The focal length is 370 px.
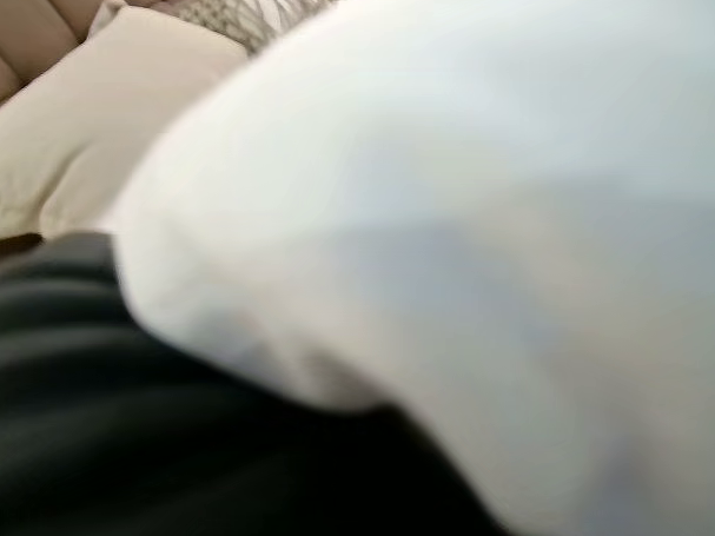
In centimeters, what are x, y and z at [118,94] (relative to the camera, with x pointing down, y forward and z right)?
(-28.3, 57.3, -39.0)

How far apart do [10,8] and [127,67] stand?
27.6 cm

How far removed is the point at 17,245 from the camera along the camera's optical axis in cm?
54.8

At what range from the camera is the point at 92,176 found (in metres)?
0.489

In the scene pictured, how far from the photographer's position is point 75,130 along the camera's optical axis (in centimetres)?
50.8

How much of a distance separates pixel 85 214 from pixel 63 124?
14.8cm

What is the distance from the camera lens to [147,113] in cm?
57.1

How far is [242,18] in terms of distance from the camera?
31.96 inches

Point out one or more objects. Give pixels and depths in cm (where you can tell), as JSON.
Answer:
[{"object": "patterned cushion", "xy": [252, 13], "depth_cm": 82.0}, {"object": "duvet", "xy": [476, 252]}]

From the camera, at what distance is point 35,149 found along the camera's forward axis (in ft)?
1.582

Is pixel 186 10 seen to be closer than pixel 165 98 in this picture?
No

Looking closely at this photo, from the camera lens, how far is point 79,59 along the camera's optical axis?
620 millimetres

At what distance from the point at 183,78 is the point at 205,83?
1.54 inches

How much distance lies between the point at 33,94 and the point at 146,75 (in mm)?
170

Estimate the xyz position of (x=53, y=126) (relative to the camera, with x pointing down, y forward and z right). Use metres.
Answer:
(-0.203, 0.503, -0.436)

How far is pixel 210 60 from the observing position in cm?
72.1
